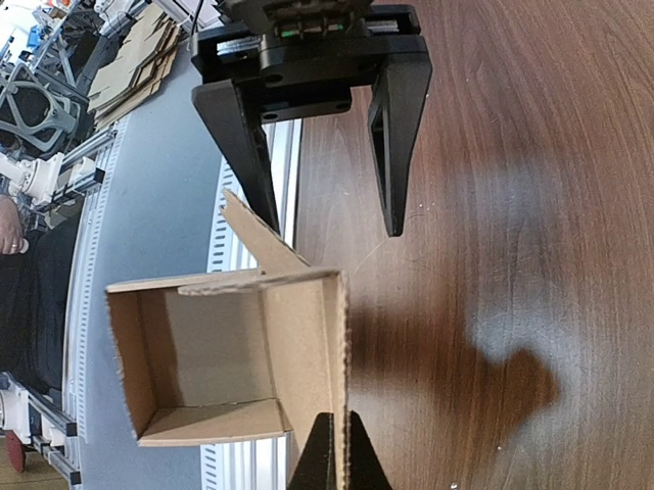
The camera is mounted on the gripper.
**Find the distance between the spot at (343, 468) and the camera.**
6.6 cm.

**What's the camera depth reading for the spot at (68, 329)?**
56.0 cm.

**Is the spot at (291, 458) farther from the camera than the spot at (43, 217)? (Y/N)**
N.

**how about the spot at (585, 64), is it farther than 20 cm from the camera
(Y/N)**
Y.

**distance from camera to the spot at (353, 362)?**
32.3 cm.

